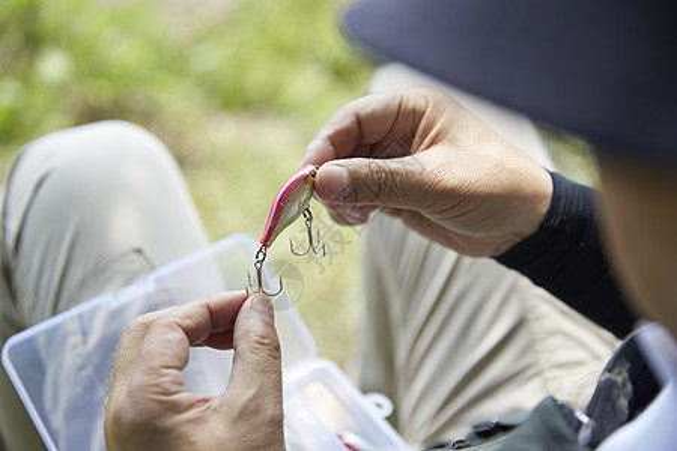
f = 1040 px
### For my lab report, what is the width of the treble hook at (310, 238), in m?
0.012 meters

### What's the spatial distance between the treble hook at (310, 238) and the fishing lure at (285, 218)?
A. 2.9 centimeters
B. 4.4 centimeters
B.

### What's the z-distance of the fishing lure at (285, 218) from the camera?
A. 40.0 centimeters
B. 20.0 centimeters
A.

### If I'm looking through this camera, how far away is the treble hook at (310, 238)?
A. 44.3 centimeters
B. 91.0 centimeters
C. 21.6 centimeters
A.

